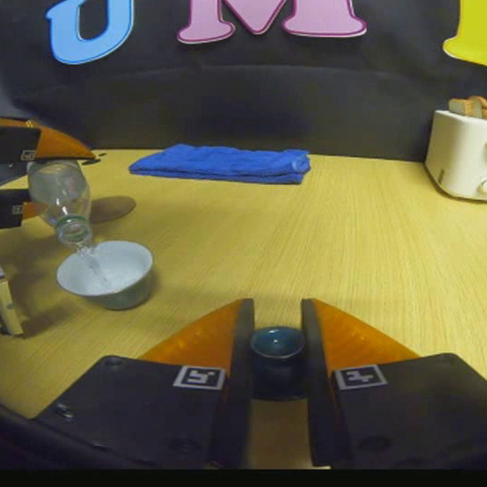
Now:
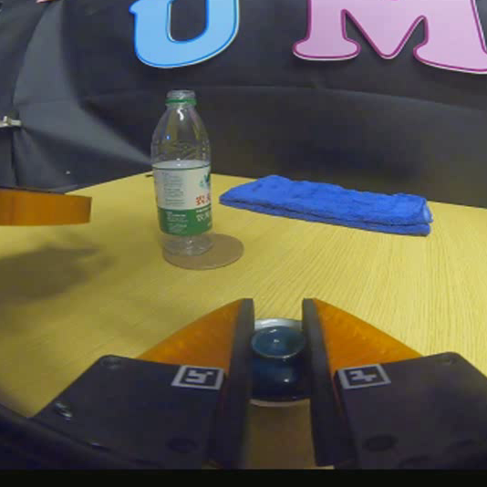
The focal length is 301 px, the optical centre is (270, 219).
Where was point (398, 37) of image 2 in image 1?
[267, 14]
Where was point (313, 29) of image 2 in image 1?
[193, 16]
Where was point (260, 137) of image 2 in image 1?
[161, 114]
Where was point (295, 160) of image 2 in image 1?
[192, 131]
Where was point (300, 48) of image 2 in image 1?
[183, 34]
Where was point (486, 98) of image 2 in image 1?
[359, 59]
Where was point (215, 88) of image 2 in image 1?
[118, 76]
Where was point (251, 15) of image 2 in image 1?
[144, 9]
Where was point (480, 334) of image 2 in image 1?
[312, 262]
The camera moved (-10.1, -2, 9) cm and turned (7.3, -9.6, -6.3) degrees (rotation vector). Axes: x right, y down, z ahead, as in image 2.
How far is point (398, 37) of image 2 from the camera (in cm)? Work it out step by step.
Match in image 1: (267, 14)
Lens distortion: too large to triangulate
Estimated depth ≈ 40.3 cm
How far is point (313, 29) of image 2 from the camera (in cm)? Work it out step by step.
Match in image 1: (193, 16)
Lens distortion: too large to triangulate
Estimated depth ≈ 45.4 cm
